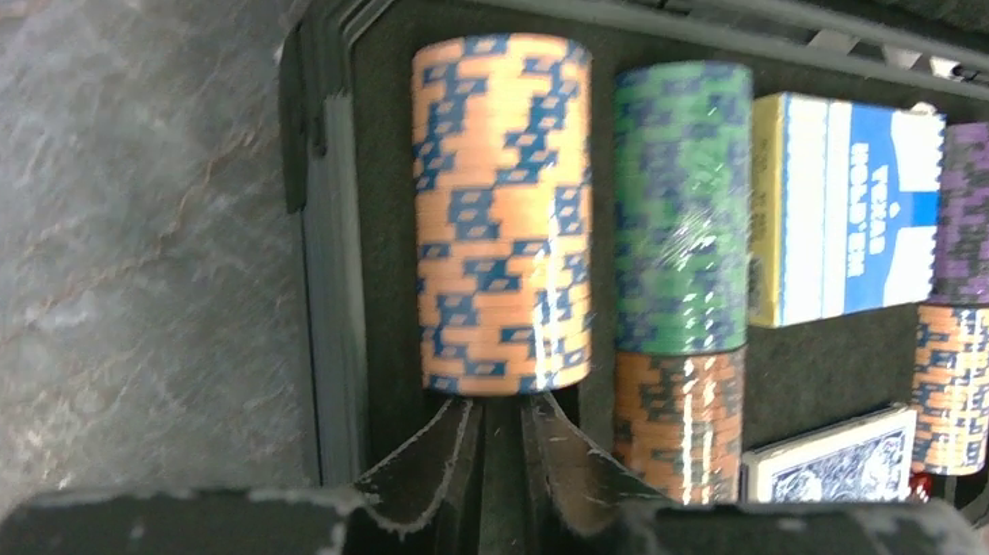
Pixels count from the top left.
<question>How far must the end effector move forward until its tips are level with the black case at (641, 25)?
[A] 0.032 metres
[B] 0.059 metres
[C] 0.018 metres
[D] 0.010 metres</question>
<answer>[B] 0.059 metres</answer>
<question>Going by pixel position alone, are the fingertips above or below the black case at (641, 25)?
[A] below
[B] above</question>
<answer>[A] below</answer>
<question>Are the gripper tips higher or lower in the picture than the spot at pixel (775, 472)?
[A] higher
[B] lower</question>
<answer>[A] higher</answer>
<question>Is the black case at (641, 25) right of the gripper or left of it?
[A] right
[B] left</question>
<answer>[A] right</answer>
